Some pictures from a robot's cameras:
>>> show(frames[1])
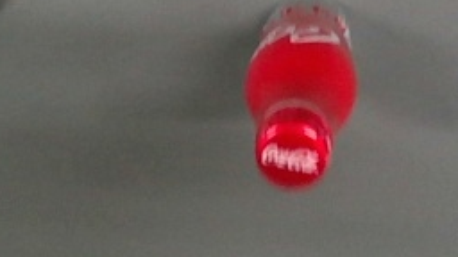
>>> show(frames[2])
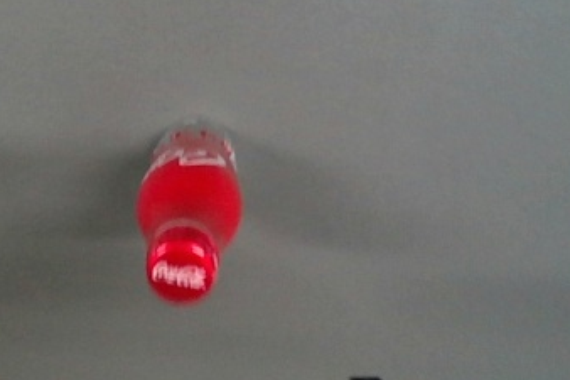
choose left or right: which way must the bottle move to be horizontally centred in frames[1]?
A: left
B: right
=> A
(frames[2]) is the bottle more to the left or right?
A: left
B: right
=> A
